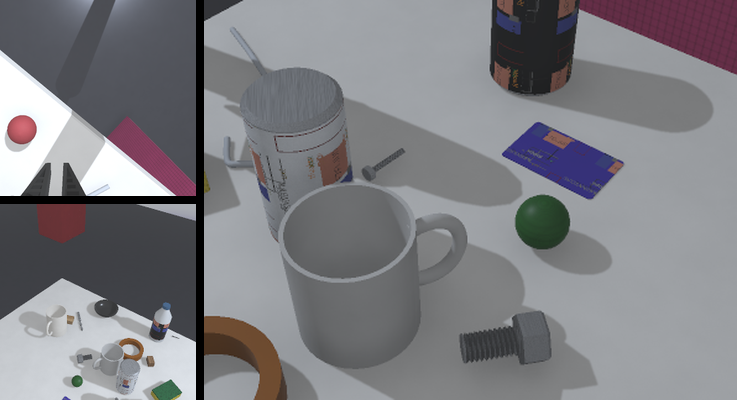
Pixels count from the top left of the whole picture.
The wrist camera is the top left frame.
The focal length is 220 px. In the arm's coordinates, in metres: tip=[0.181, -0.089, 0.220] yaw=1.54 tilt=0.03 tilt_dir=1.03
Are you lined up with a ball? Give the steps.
Ball: pixel (22, 129)
Going straight down, the gripper lands at: (60, 110)
Error right in the picture ≈ -0.037 m
Error up in the picture ≈ -0.010 m
Picture right, in the arm's axes = (cos(yaw), sin(yaw)) = (cos(1.54), sin(1.54)) = (0.031, 1.000)
Picture up, in the arm's axes = (-sin(yaw), cos(yaw)) = (-1.000, 0.031)
Move = error right × picture right + error up × picture up = -0.037 × (0.031, 1.000) + (-0.010) × (-1.000, 0.031) = (0.009, -0.037) m
Goal = tip + move = (0.181, -0.089) + (0.009, -0.037) = (0.190, -0.126) m
Distance to move = √(0.009² + (-0.037)²) = 0.038 m
Lined up (within 0.02 m)? 0.038 ≥ 0.02, so no
